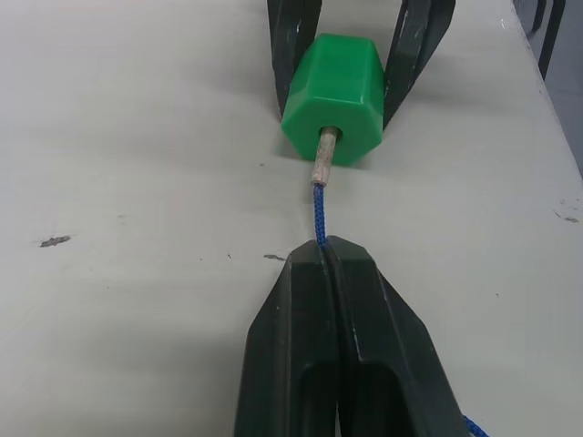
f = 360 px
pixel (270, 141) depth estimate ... 0.13 m
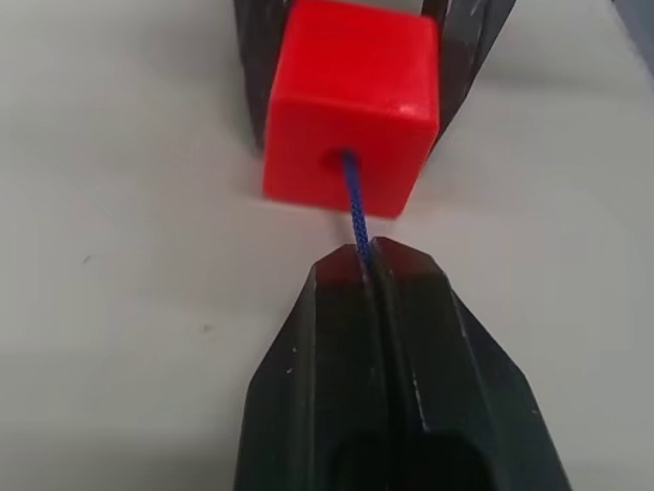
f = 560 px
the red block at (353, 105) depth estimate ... 0.09 m
